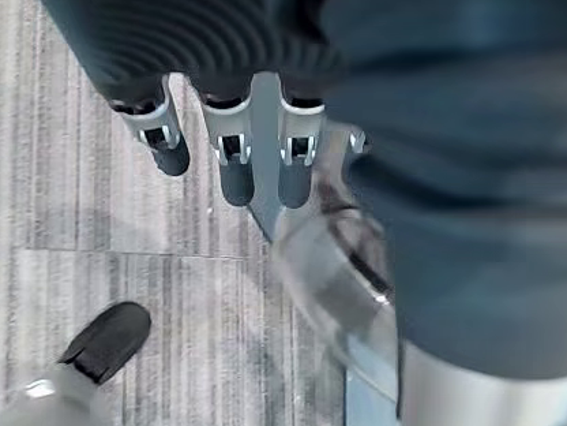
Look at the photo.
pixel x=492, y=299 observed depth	0.077 m.
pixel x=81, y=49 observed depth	0.088 m.
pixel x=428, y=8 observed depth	0.055 m.
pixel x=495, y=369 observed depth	0.083 m.
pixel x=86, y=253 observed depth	0.522 m.
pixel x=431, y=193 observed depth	0.073 m.
